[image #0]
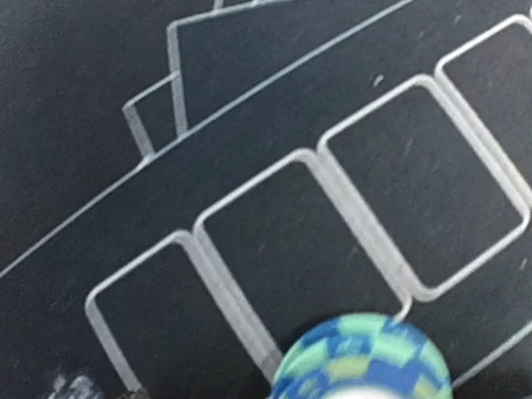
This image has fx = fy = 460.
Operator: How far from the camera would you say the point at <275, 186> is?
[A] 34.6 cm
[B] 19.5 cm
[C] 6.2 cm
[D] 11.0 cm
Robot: D
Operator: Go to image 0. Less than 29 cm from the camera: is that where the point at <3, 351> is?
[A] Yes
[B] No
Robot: A
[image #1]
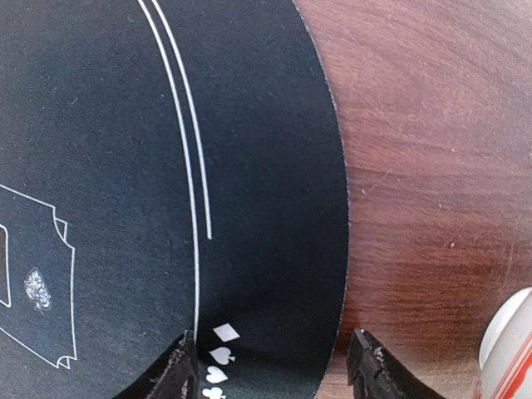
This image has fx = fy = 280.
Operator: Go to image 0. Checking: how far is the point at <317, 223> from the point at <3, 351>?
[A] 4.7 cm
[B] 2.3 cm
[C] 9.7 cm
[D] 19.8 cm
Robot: C
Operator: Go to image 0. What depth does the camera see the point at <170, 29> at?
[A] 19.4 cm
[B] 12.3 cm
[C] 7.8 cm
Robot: B
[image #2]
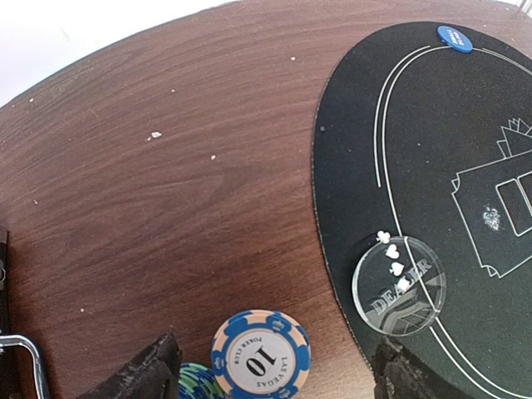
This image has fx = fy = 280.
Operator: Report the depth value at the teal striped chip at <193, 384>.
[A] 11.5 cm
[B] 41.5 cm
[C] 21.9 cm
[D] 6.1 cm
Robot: A
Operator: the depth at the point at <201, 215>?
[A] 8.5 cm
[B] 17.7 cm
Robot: B
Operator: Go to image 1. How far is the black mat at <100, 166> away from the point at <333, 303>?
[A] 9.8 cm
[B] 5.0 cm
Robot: A
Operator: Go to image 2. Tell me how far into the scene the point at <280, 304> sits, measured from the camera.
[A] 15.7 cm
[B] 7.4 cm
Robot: A
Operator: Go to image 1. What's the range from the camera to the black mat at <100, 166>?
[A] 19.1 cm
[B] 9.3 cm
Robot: B
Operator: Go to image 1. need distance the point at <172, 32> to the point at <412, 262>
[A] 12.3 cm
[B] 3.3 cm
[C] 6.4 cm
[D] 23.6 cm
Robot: A
